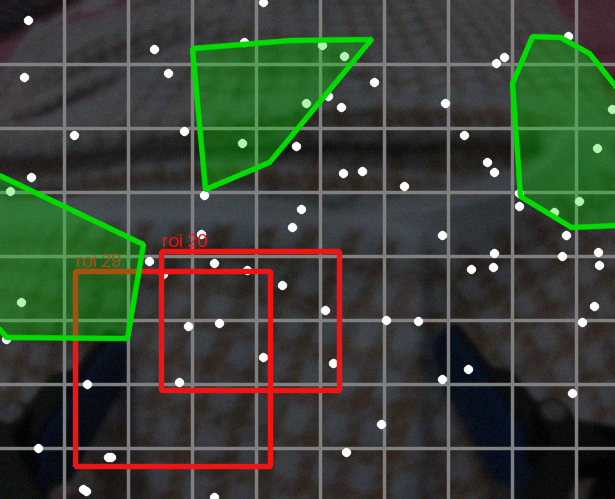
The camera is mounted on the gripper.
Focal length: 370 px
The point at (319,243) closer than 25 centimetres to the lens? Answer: Yes
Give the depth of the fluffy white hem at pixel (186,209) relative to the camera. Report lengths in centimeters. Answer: About 11.1 centimetres
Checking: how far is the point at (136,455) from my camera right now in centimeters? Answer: About 8.6 centimetres
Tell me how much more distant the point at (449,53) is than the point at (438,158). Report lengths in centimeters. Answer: About 3.3 centimetres
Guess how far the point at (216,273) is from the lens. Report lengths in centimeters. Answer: About 10.6 centimetres
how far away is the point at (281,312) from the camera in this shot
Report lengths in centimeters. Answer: About 10.2 centimetres
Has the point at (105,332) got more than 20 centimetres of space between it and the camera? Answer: No
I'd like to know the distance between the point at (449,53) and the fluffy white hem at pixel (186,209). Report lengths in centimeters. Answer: About 13.7 centimetres
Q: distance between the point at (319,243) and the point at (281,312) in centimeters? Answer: About 2.2 centimetres
